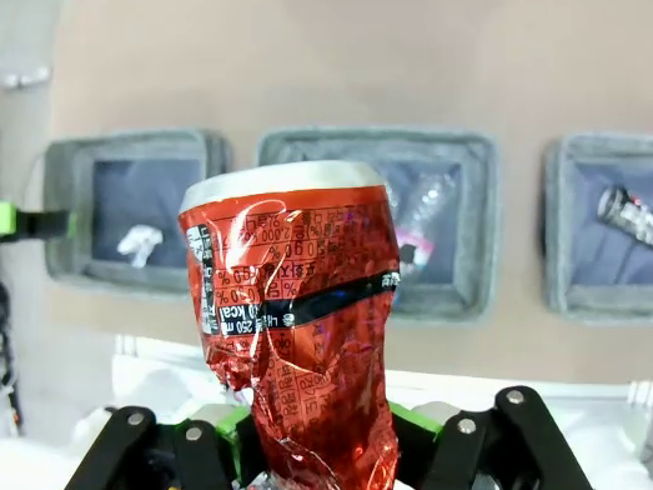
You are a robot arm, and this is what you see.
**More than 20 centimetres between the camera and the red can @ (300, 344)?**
No

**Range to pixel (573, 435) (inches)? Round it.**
Estimated at 26 inches.

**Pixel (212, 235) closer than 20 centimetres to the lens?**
Yes

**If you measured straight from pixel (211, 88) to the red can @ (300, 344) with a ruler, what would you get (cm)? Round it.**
Looks like 60 centimetres.

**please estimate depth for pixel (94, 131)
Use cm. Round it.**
Somewhere near 66 centimetres.

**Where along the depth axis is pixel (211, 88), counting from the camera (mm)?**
Pixel (211, 88) sits about 620 millimetres away.

